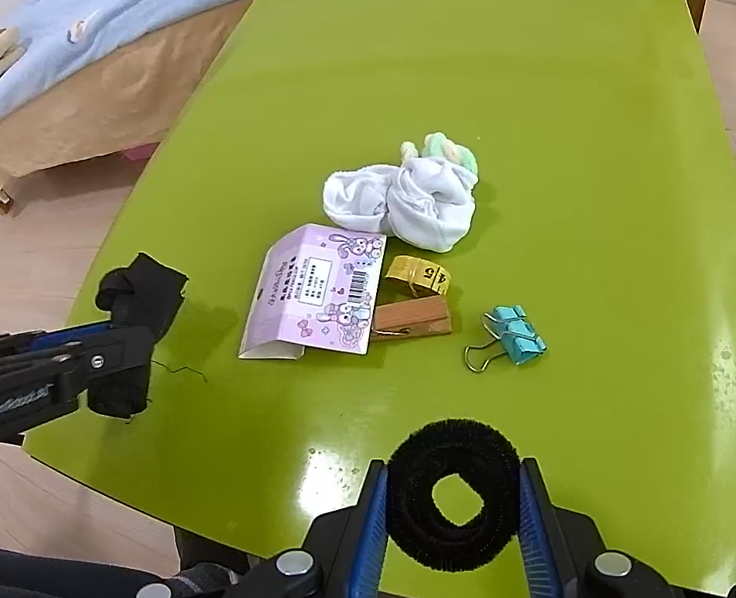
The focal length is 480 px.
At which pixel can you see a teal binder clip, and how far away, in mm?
[516, 344], 191 mm
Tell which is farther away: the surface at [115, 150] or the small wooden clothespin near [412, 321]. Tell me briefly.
The surface at [115, 150], by depth.
